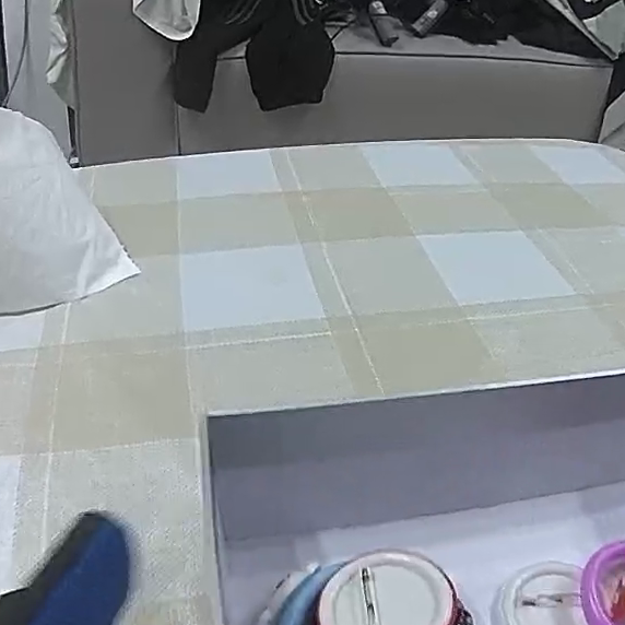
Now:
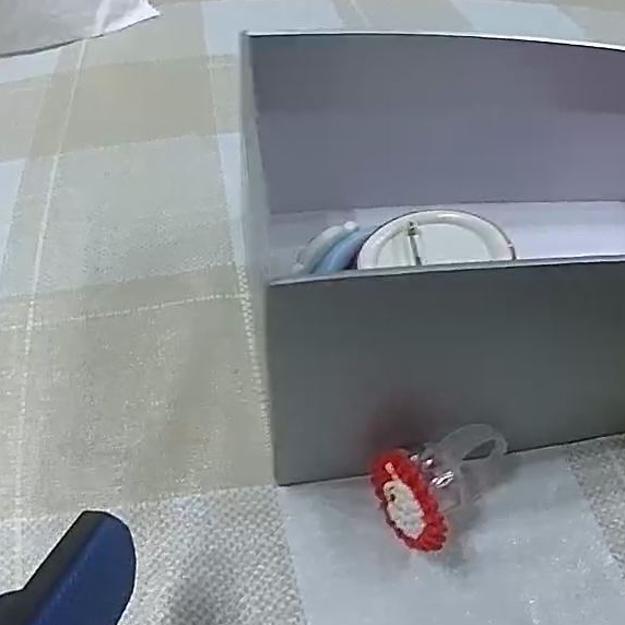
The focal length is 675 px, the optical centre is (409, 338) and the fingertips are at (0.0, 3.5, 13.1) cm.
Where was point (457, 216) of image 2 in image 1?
[408, 558]
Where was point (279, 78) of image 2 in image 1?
[238, 441]
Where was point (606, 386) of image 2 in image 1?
out of view
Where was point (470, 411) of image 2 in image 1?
out of view
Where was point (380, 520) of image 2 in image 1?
out of view
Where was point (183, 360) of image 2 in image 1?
out of view
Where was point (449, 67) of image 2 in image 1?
[397, 416]
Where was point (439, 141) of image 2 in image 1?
[394, 474]
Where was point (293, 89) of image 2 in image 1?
[251, 453]
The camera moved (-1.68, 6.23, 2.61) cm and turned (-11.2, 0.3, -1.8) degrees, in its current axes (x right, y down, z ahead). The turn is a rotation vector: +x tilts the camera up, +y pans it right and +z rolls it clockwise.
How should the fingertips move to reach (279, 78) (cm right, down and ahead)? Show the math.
Match in image 1: (238, 441)
Lens distortion: too large to triangulate
Estimated depth ~ 17.1 cm
Right of the camera ~ -3.5 cm
Down from the camera ~ -7.1 cm
From the fingertips = (right, down, depth) - fingertips = (-3.5, -7.1, 17.1) - (0.0, 3.5, 13.1) = (-3.5, -10.6, 4.0) cm
Between the fingers? no
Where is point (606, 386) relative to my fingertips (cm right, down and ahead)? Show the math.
Match in image 1: out of view, so can't triangulate
Estimated depth ~ 14.9 cm
Right of the camera ~ 4.5 cm
Down from the camera ~ 1.1 cm
From the fingertips = (right, down, depth) - fingertips = (4.5, 1.1, 14.9) - (0.0, 3.5, 13.1) = (4.5, -2.4, 1.8) cm
Between the fingers? no
